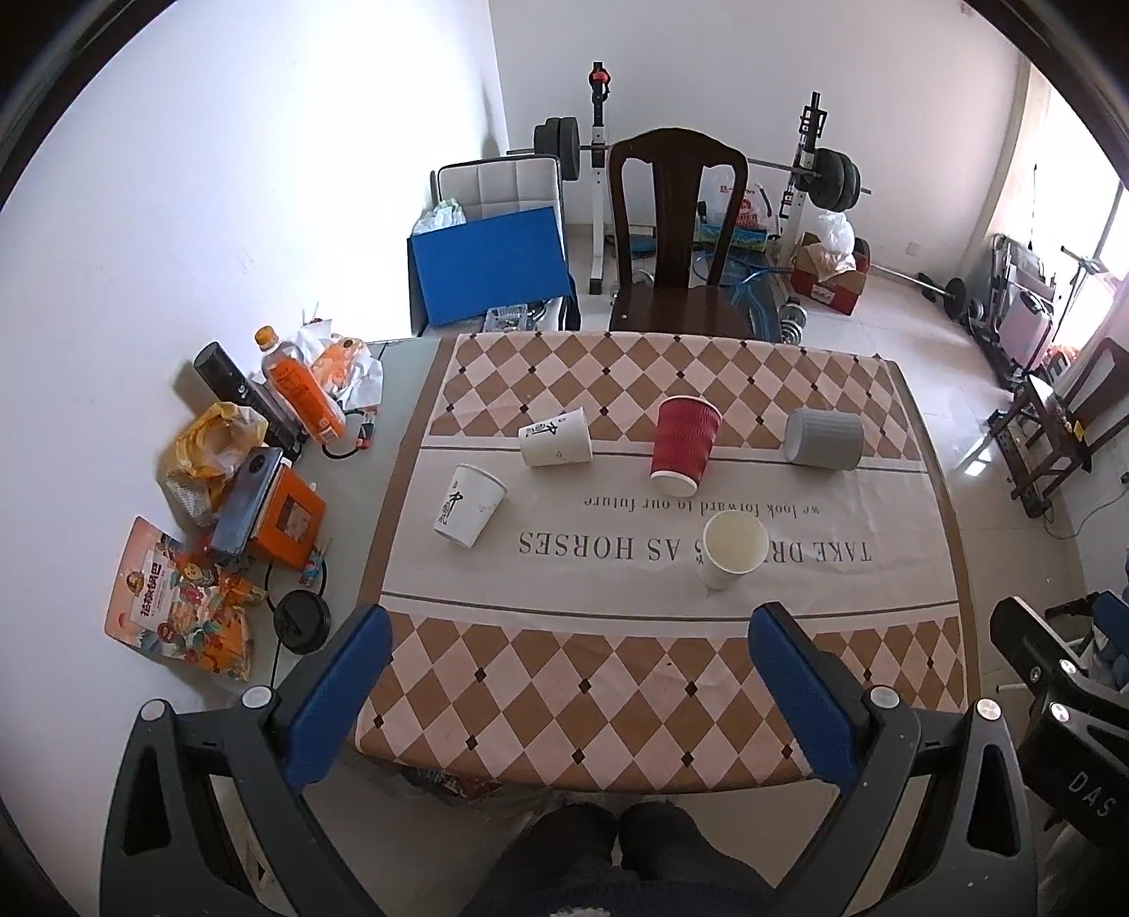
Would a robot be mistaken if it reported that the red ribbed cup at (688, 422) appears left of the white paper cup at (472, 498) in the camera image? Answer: yes
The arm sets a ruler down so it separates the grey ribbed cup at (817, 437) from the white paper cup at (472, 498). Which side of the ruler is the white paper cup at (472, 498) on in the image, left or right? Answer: left
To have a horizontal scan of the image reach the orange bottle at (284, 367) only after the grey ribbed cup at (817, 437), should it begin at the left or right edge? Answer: right
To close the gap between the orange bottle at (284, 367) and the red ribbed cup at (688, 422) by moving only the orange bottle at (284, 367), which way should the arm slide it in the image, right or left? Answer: right
